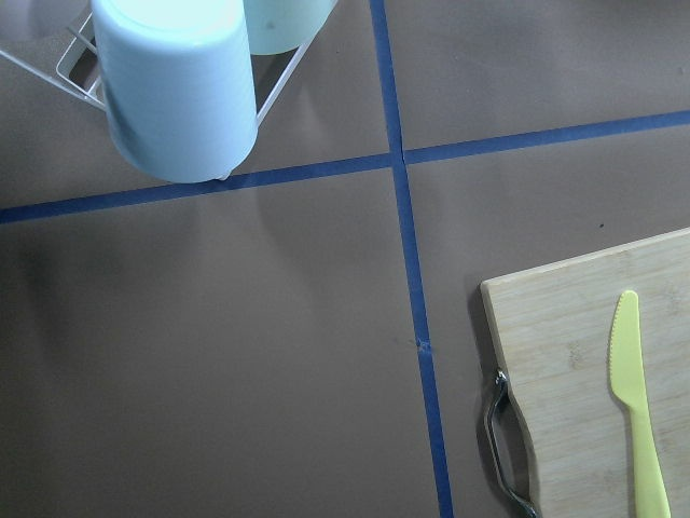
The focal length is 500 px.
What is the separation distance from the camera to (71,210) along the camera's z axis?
0.343 meters

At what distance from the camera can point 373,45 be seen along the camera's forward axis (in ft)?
1.128

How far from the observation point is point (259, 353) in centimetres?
35.1

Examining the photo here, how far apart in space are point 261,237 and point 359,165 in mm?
84

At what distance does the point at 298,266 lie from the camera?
34.9 cm

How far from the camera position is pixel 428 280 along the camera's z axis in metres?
0.351

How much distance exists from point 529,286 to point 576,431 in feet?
0.347

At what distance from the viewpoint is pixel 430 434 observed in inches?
14.02

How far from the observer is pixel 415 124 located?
347 mm

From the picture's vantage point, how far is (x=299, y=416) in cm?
35.3

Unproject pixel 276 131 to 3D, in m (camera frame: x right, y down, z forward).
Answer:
(-0.047, -0.090, 0.345)

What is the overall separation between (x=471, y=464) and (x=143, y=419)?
233 millimetres

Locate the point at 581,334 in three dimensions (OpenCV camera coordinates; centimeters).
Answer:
(16.1, 4.9, 34.3)

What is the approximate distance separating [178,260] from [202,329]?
51 mm

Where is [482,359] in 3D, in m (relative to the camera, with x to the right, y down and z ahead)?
(0.097, 0.069, 0.354)

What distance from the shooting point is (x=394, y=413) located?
35.5 cm

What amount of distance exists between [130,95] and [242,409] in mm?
225

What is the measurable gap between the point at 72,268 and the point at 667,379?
1.369 feet
